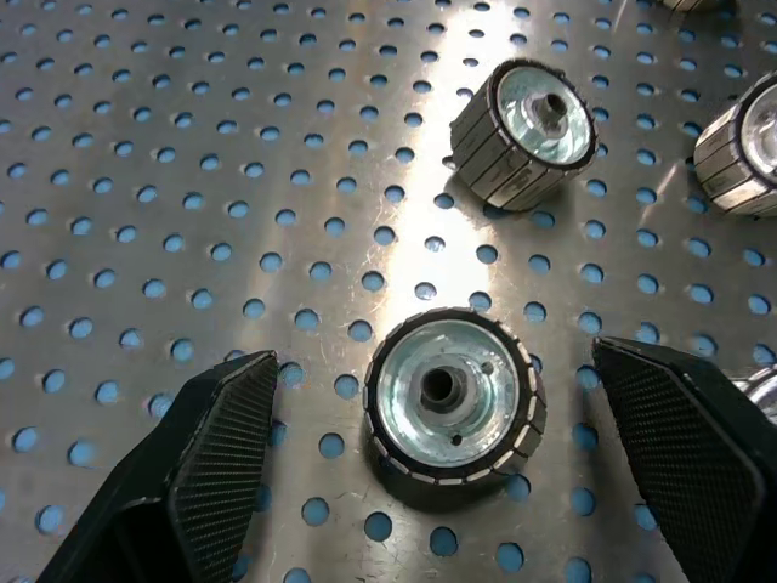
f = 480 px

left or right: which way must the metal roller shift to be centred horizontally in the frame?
left
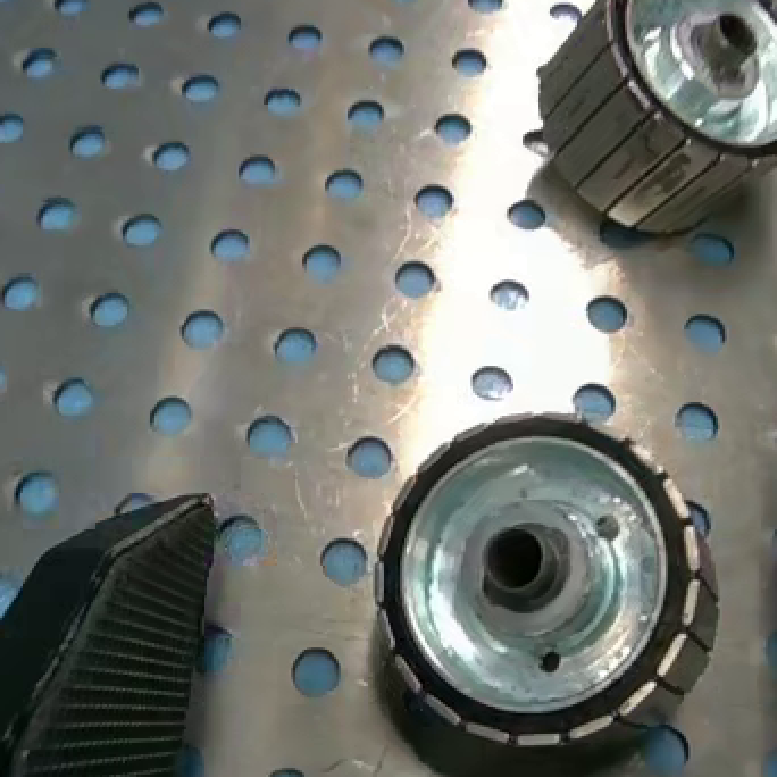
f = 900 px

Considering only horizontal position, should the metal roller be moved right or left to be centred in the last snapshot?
left
